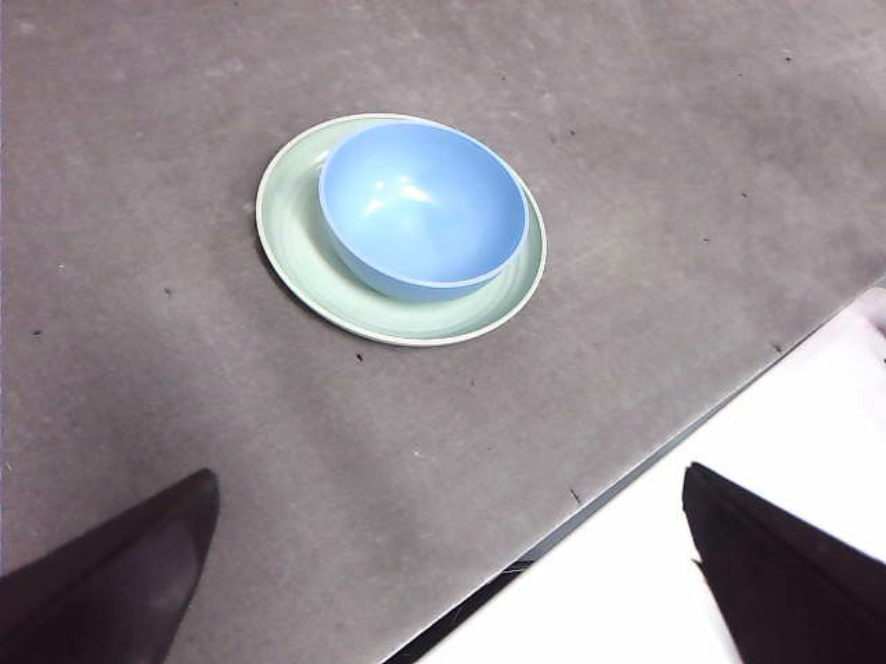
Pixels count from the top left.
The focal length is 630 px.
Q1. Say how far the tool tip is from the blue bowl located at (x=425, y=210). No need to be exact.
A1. 36 centimetres.

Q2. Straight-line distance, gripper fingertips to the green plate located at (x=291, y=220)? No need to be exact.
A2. 34 centimetres.

